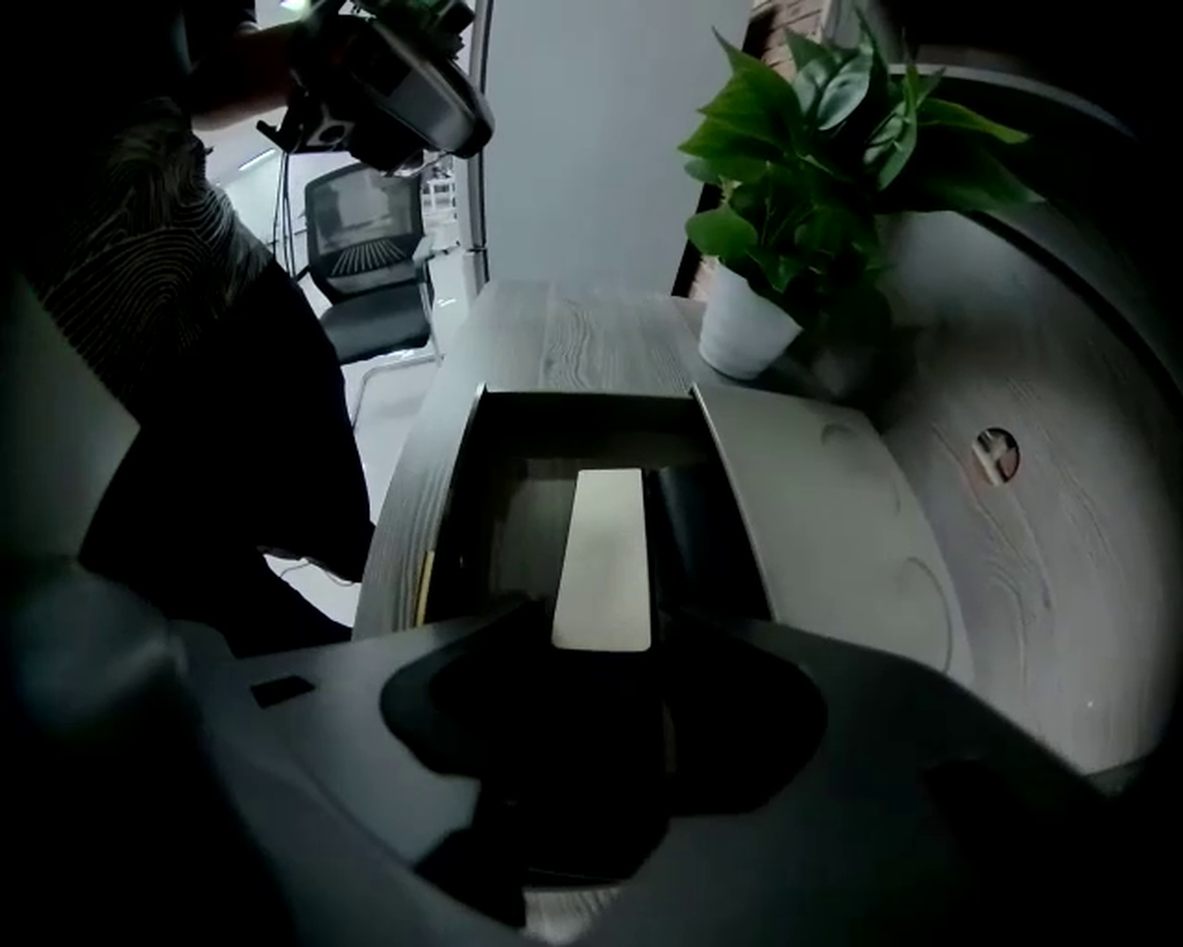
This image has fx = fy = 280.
Operator: Would a 5 centimetres slot accommodate the remote control widthwise?
Options: No | Yes
Robot: Yes
Operator: Quick one: the remote control or the grey wood-grain counter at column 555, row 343, which is farther out from the camera?
Options: the grey wood-grain counter | the remote control
Robot: the grey wood-grain counter
Operator: What's the straight distance from the grey wood-grain counter over to the remote control at column 603, row 546?
Options: 11.0 centimetres | 21.8 centimetres | 43.4 centimetres
Robot: 21.8 centimetres
Operator: If you measured the remote control with a tape, what would you get along its longest side?
Options: 8.0 centimetres | 4.8 centimetres
Robot: 8.0 centimetres
